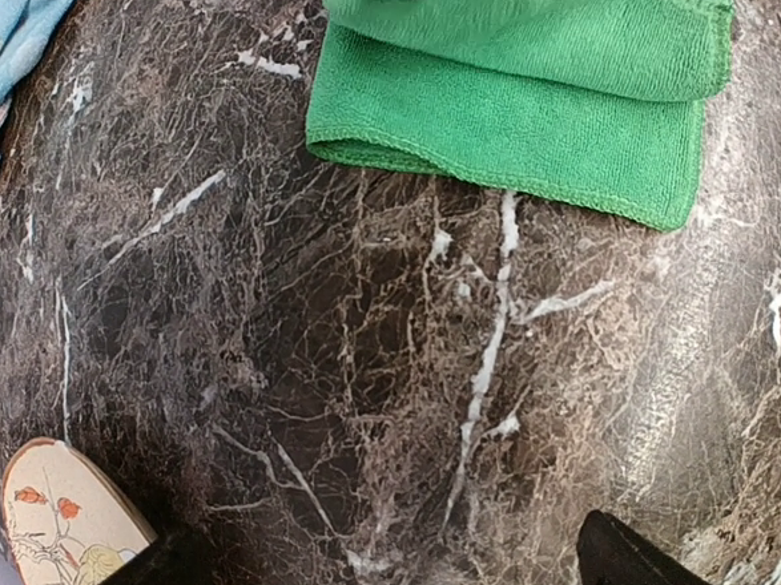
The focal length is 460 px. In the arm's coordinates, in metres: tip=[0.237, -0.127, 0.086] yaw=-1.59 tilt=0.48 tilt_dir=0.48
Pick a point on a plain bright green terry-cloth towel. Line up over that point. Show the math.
Plain bright green terry-cloth towel: pixel (578, 108)
Spot straight below the gripper: (444, 451)
Offset right in the picture ≈ 0.054 m
Offset up in the picture ≈ 0.124 m
Picture right, in the arm's axes = (cos(yaw), sin(yaw)) = (cos(-1.59), sin(-1.59)) = (-0.019, -1.000)
Picture up, in the arm's axes = (-sin(yaw), cos(yaw)) = (1.000, -0.019)
Move = offset right × picture right + offset up × picture up = 0.054 × (-0.019, -1.000) + 0.124 × (1.000, -0.019) = (0.123, -0.056) m
Target = tip + move = (0.237, -0.127) + (0.123, -0.056) = (0.360, -0.183) m
Distance to move = √(0.123² + (-0.056)²) = 0.135 m
Lined up already (within 0.02 m)? 0.135 ≥ 0.02, so no
